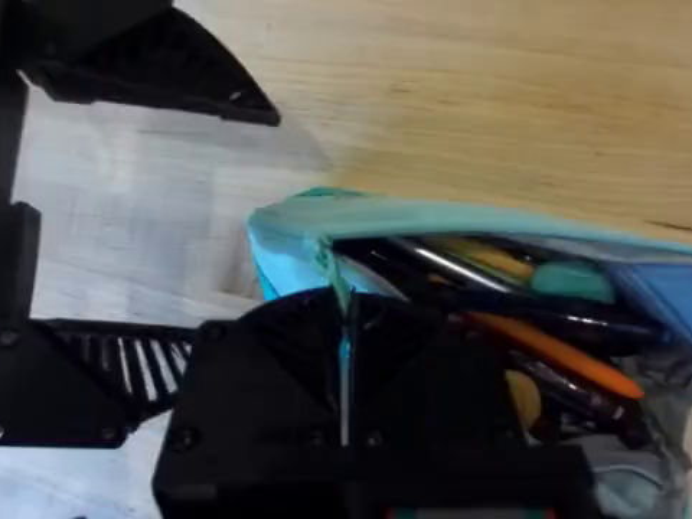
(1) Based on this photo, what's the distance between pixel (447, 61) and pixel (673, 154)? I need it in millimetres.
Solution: 140 mm
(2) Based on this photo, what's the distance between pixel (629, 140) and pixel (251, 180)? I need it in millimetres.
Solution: 224 mm
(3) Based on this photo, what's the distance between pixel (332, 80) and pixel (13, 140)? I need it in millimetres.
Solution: 198 mm
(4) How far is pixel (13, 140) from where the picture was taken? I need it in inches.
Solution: 7.5 in
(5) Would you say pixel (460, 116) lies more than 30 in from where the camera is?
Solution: No
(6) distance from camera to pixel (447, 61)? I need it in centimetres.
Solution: 32.6 cm
